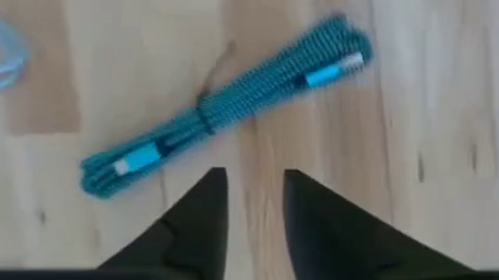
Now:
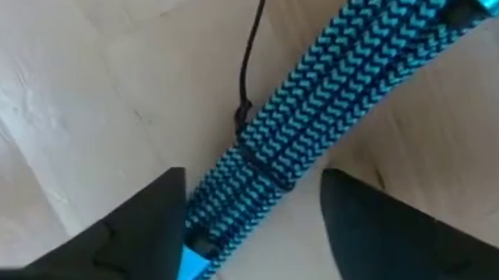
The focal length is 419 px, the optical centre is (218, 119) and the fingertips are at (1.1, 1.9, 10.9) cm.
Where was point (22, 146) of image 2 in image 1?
[76, 59]
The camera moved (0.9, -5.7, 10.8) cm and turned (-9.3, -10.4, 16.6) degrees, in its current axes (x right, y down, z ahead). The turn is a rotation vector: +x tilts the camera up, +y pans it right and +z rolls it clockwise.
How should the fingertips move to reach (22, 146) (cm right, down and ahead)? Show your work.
Same point in image 1: (76, 59)
Lens distortion: small
Corrected for the turn = (76, 59) rotated by (9.3, 10.4, -16.6) degrees = (133, 25)
Shift in y = 25 − 146 = -121 px
Pixels from centre = 25 − 119 = -94 px
Depth = (focal length × move down − pixels from centre × move ahead) / shift = (419 × (-5.7) − (-94) × 10.8) / (-121) = (-2388.3 − (-1015.2)) / (-121) = -1373.1 / (-121) = 11.3 cm
Right of the camera = (x − centre x) × depth / focal length = (22 − 218) × 11.3 / 419 = -5.3 cm
Down from the camera = (y − centre y) × depth / focal length = (146 − 119) × 11.3 / 419 = 0.7 cm
Offset = (right, down, depth) − fingertips = (-5.3, 0.7, 11.3) − (1.1, 1.9, 10.9) = (-6.4, -1.2, 0.4) cm
Would closing now pinch that exact spot? no
